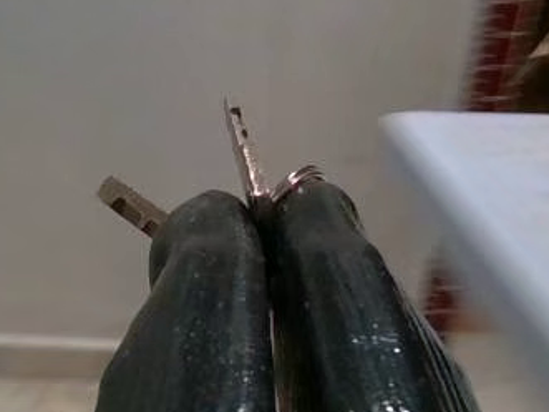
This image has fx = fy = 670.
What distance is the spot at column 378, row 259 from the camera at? 0.077 m
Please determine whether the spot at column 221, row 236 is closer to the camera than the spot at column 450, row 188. Yes
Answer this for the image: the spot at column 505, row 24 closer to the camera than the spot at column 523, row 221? No
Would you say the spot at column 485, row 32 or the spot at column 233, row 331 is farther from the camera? The spot at column 485, row 32
